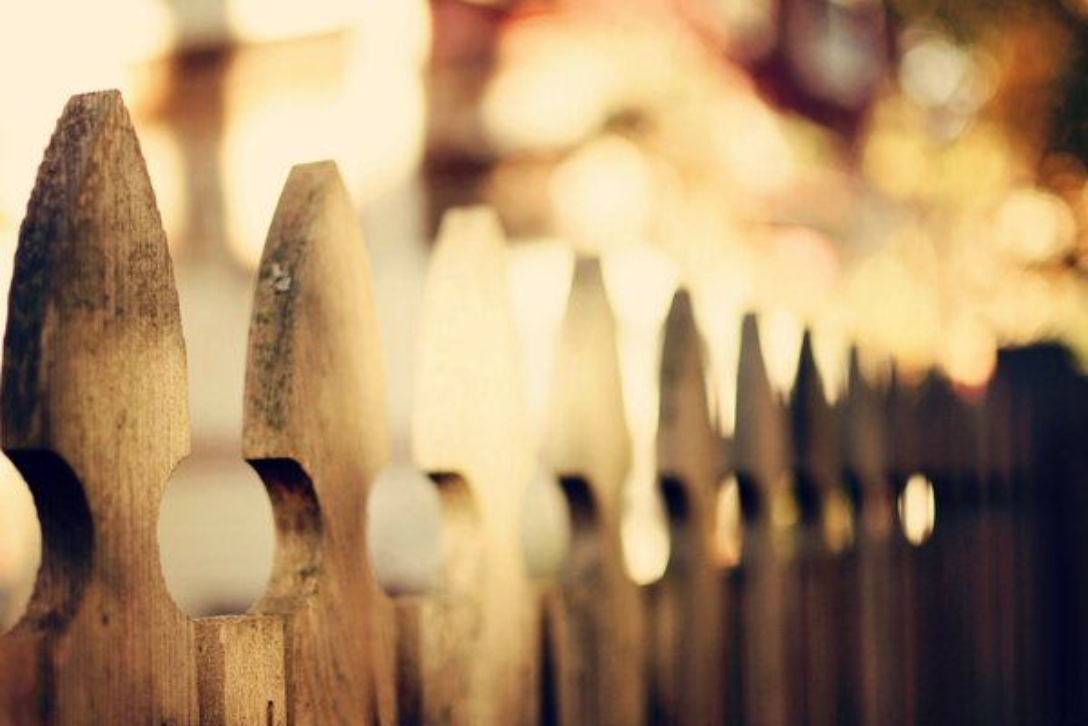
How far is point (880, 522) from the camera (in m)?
1.777
